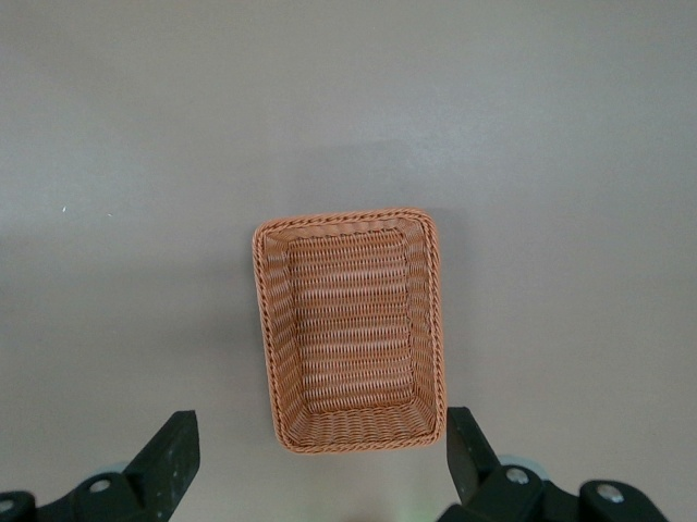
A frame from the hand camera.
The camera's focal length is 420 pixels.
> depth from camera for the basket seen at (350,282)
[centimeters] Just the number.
62.2
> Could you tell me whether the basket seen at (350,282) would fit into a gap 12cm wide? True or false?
false
